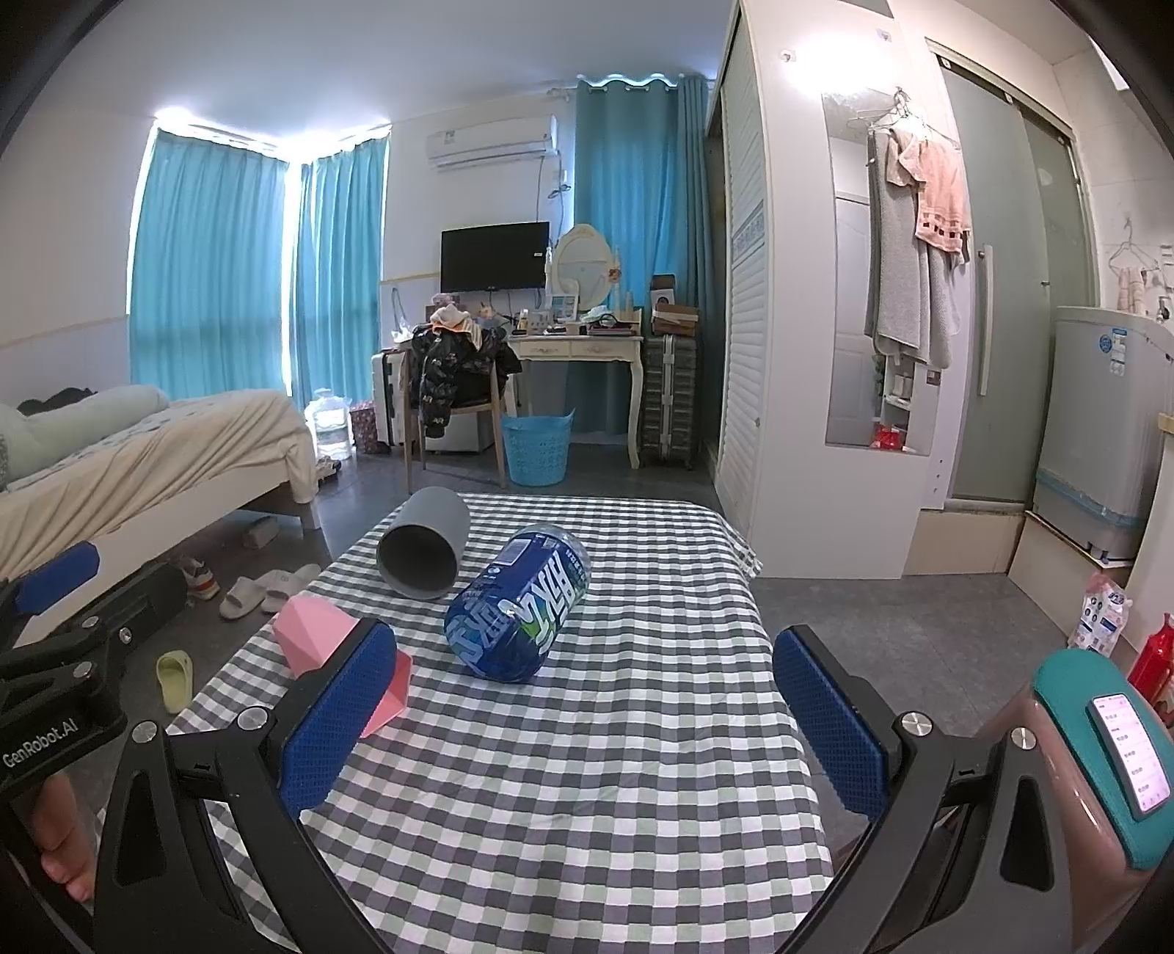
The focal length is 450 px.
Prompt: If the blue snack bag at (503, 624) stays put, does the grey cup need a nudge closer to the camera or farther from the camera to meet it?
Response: Closer

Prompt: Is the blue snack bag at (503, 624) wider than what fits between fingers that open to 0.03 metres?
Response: Yes

